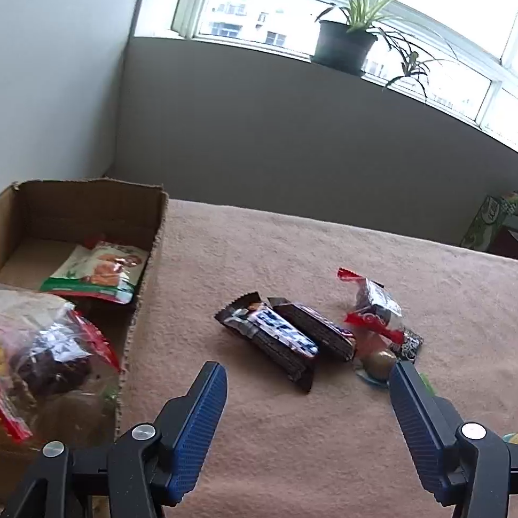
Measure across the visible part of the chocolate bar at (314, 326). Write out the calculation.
True size ≈ 7.6 cm
Edges: (268, 299), (354, 351)
Size in pixels = √((354 - 268)² + (351 - 299)²) = 100 px
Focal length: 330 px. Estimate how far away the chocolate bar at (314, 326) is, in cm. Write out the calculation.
Distance from the camera = focal length × true size / size in pixels = 330 × 7.6 / 100 = 25.1 cm
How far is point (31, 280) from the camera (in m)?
0.202
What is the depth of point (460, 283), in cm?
41.1
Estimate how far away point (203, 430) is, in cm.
8.7
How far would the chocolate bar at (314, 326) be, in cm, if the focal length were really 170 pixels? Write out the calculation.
Distance from the camera = focal length × true size / size in pixels = 170 × 7.6 / 100 = 12.9 cm
